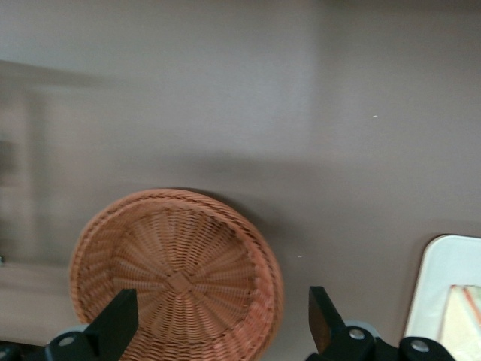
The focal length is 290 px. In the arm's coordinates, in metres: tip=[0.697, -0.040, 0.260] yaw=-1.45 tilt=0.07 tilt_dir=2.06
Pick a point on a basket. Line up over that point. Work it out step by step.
Basket: at (177, 271)
Spot straight below the gripper: (245, 186)
Offset right in the picture ≈ -0.103 m
Offset up in the picture ≈ -0.128 m
Picture right, in the arm's axes = (cos(yaw), sin(yaw)) = (cos(-1.45), sin(-1.45)) = (0.121, -0.993)
Picture up, in the arm's axes = (-sin(yaw), cos(yaw)) = (0.993, 0.121)
Move = offset right × picture right + offset up × picture up = -0.103 × (0.121, -0.993) + (-0.128) × (0.993, 0.121) = (-0.140, 0.087) m
Target = tip + move = (0.697, -0.040) + (-0.140, 0.087) = (0.557, 0.047) m
Distance to move = √((-0.140)² + 0.087²) = 0.165 m
Lined up before the move (within 0.02 m)? 0.165 ≥ 0.02, so no
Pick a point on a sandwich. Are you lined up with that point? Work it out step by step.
Sandwich: at (462, 323)
Spot straight below the gripper: (245, 186)
Offset right in the picture ≈ 0.300 m
Offset up in the picture ≈ -0.186 m
Picture right, in the arm's axes = (cos(yaw), sin(yaw)) = (cos(-1.45), sin(-1.45)) = (0.121, -0.993)
Picture up, in the arm's axes = (-sin(yaw), cos(yaw)) = (0.993, 0.121)
Move = offset right × picture right + offset up × picture up = 0.300 × (0.121, -0.993) + (-0.186) × (0.993, 0.121) = (-0.148, -0.320) m
Target = tip + move = (0.697, -0.040) + (-0.148, -0.320) = (0.549, -0.360) m
Distance to move = √((-0.148)² + (-0.320)²) = 0.353 m
Lined up (within 0.02 m)? 0.353 ≥ 0.02, so no
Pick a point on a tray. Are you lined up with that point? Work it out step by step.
Tray: at (435, 274)
Spot straight below the gripper: (245, 186)
Offset right in the picture ≈ 0.275 m
Offset up in the picture ≈ -0.131 m
Picture right, in the arm's axes = (cos(yaw), sin(yaw)) = (cos(-1.45), sin(-1.45)) = (0.121, -0.993)
Picture up, in the arm's axes = (-sin(yaw), cos(yaw)) = (0.993, 0.121)
Move = offset right × picture right + offset up × picture up = 0.275 × (0.121, -0.993) + (-0.131) × (0.993, 0.121) = (-0.097, -0.289) m
Target = tip + move = (0.697, -0.040) + (-0.097, -0.289) = (0.600, -0.329) m
Distance to move = √((-0.097)² + (-0.289)²) = 0.305 m
Lined up (within 0.02 m)? 0.305 ≥ 0.02, so no
